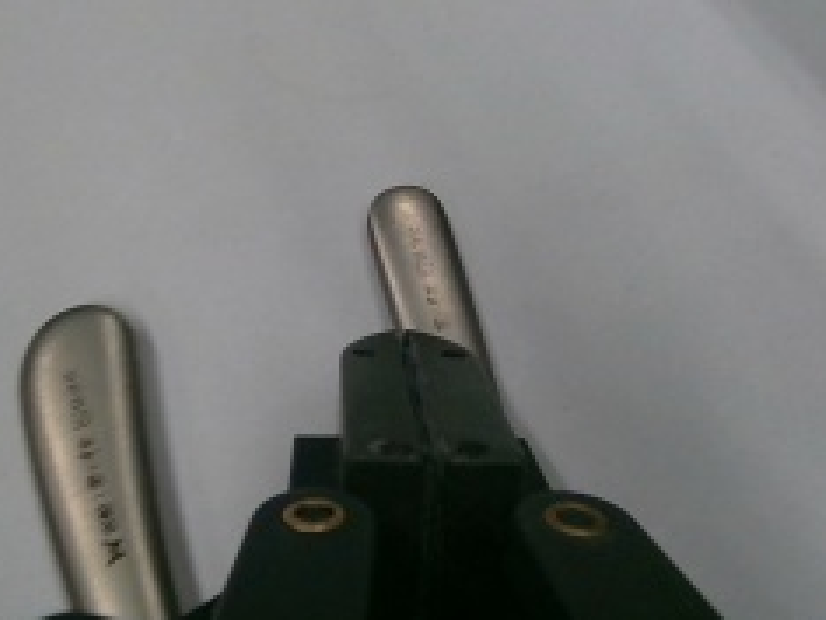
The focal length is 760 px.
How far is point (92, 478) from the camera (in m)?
0.105
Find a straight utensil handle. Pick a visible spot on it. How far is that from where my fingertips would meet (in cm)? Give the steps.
Where the fingertips would meet: at (384, 380), depth ~ 11.2 cm
Straight utensil handle: at (82, 380), depth ~ 11.0 cm
Ahead = object depth - fingertip depth = 11.0 - 11.2 = -0.2 cm
Right of the fingertips ~ -4.4 cm
Down from the fingertips ~ 0.0 cm
Straight-line distance = sqrt(ahead**2 + right**2 + down**2) = sqrt((-0.2)**2 + (-4.4)**2 + 0.0**2) = 4.4 cm
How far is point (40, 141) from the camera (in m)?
0.134
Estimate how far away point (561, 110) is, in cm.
13.3
